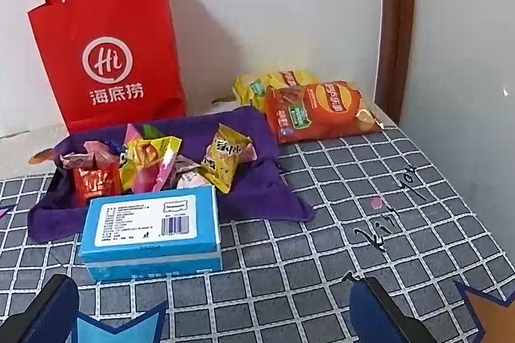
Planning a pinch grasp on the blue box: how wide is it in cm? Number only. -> 9.8
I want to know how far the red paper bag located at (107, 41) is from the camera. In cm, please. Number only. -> 51.5
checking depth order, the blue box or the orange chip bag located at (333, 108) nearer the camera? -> blue box
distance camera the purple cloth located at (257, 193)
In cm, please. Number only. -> 43.8
